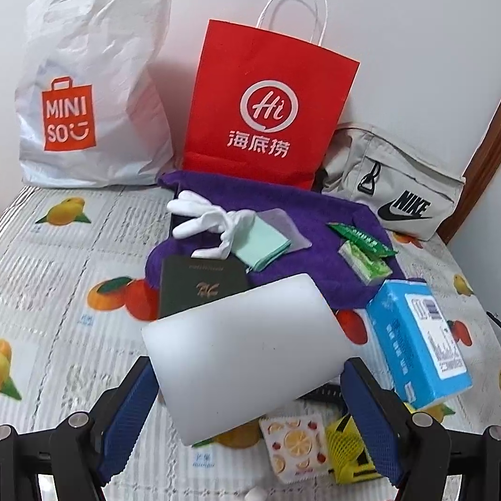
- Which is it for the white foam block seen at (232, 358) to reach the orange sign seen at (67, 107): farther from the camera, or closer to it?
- Farther.
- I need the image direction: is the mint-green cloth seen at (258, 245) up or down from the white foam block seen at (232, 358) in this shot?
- Up.
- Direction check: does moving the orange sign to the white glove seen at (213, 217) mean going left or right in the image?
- Right.
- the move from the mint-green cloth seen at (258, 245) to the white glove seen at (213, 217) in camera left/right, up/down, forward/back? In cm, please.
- Left: 5.2 centimetres, up: 2.7 centimetres and back: 4.0 centimetres.
